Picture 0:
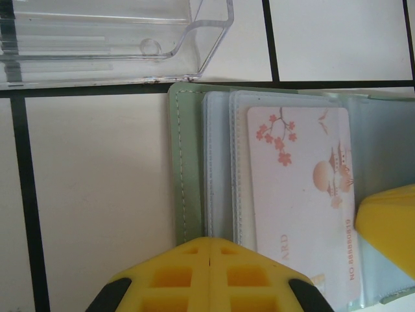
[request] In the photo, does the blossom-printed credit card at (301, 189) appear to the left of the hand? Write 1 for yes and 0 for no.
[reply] 0
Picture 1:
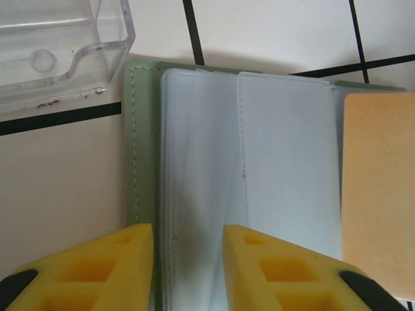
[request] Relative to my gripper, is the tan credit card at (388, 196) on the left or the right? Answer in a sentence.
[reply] From the hand's current position, the tan credit card at (388, 196) is to the right.
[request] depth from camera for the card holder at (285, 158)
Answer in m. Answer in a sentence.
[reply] The range from the camera to the card holder at (285, 158) is 0.120 m.
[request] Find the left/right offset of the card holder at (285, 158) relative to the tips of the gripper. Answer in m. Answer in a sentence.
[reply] With respect to the gripper tips, the lateral displacement of the card holder at (285, 158) is 0.039 m to the right.
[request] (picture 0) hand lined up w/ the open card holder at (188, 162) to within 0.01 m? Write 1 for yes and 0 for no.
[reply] 0
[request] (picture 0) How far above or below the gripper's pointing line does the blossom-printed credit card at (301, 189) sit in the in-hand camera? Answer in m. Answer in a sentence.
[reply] To bring the jaws onto the blossom-printed credit card at (301, 189) vertically in the wrist view, the gripper should travel 0.014 m up.
